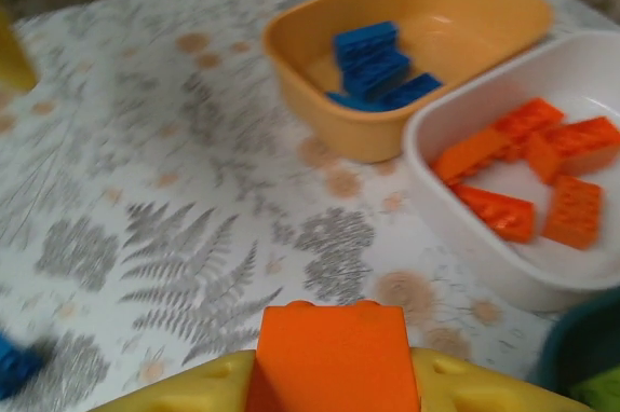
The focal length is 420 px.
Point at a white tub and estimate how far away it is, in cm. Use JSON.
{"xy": [610, 74], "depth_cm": 35.7}
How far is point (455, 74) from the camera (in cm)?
41.2
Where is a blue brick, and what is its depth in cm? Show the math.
Location: (354, 45)
Opposite edges: (334, 55), (395, 27)
Apparent span = sqrt((395 - 334)^2 + (55 - 27)^2) = 67 px
Actual span ≈ 6.5 cm
Depth = focal length * actual span / apparent span = 420 * 6.5 / 67 = 40.7 cm
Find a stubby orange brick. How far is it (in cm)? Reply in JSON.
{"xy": [573, 221], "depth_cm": 29.2}
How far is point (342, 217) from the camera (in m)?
0.324
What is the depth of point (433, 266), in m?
0.298
